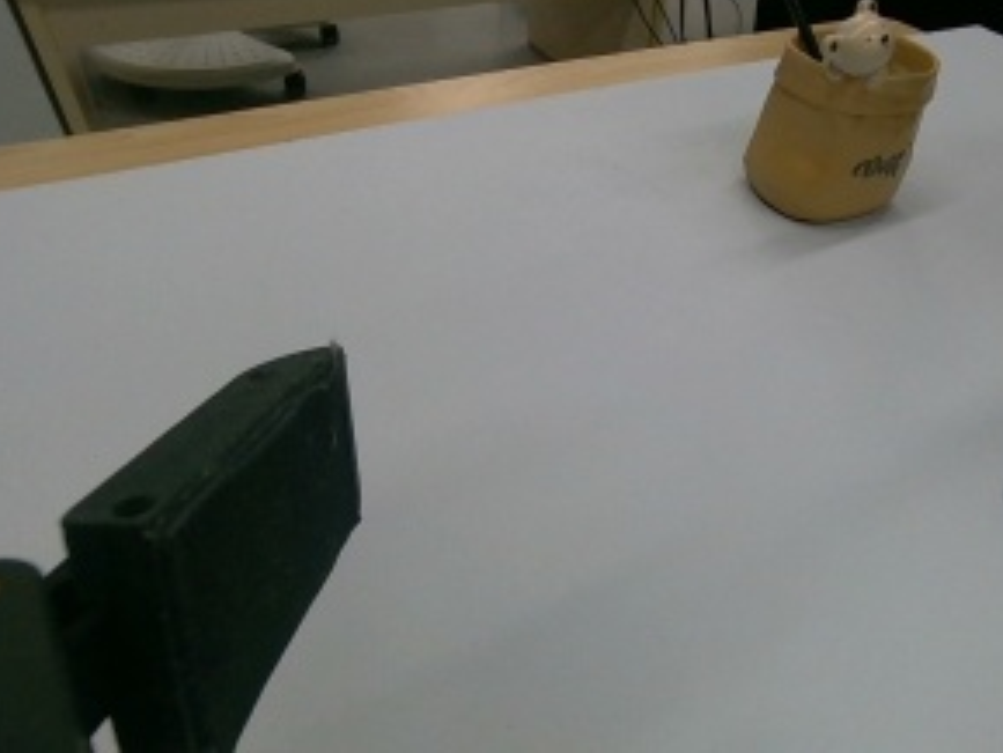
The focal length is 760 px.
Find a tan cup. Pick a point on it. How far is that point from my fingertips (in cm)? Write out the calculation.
Where the fingertips would meet: pixel (668, 386), depth ~ 11.4 cm
Tan cup: pixel (841, 119), depth ~ 35.1 cm
Forward = object depth - fingertip depth = 35.1 - 11.4 = 23.7 cm
Right of the fingertips ~ 10.1 cm
Down from the fingertips ~ -10.9 cm
Distance = sqrt(forward**2 + right**2 + down**2) = sqrt(23.7**2 + 10.1**2 + (-10.9)**2) = 28.0 cm
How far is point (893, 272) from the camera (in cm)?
36.0
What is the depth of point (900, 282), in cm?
35.4
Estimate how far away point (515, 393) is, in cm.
27.9
